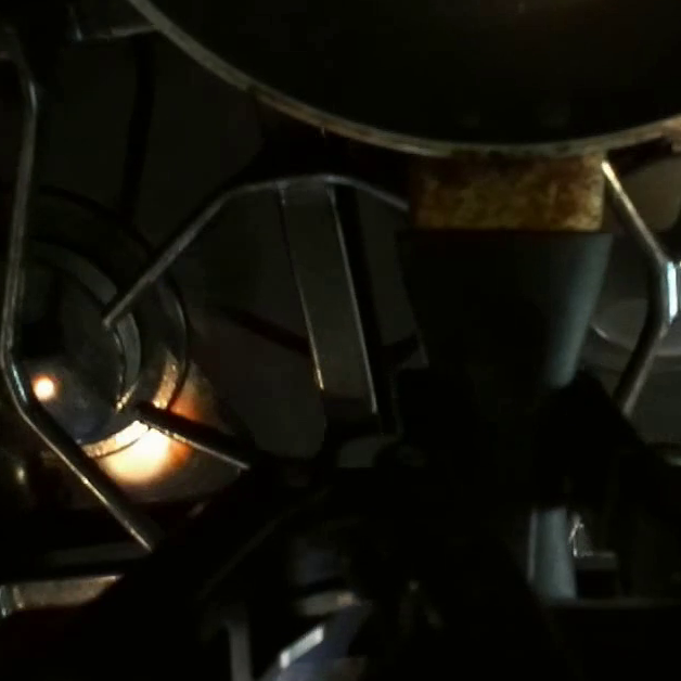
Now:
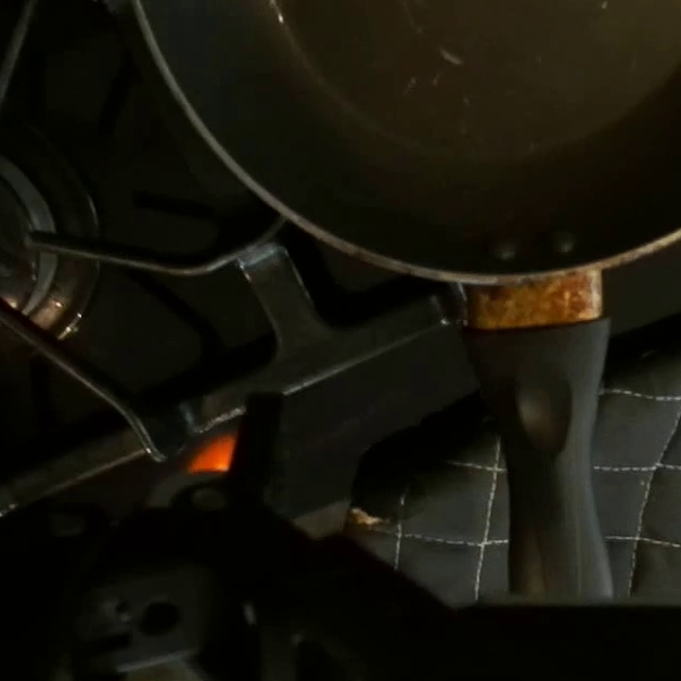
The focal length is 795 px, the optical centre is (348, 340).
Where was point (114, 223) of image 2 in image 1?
[198, 354]
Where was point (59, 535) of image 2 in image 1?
on the gripper
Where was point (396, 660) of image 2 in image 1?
on the gripper
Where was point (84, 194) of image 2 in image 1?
[177, 323]
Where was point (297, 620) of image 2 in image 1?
on the gripper
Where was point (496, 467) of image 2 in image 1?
out of view
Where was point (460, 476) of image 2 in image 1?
out of view
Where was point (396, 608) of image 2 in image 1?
on the gripper
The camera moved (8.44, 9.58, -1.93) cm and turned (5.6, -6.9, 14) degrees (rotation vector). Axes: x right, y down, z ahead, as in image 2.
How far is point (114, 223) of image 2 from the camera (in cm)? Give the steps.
Same point in image 1: (198, 354)
Lens distortion: small
With the camera's turn undone = (198, 354) rotated by (-5.6, 6.9, -14) degrees = (311, 455)
Disparity in y = 455 - 223 = 232 px
Pixels from centre = 455 - 340 = 115 px
Depth = (focal length * move down - pixels from centre * move ahead) / disparity = (795 * 9.58 - 115 * (-1.93)) / 232 = (7616.1 - (-221.95)) / 232 = 7838.05 / 232 = 33.8 cm
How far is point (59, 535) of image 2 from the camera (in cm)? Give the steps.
Same point in image 1: it moves with the camera, so can't triangulate
Depth ~ 10.4 cm
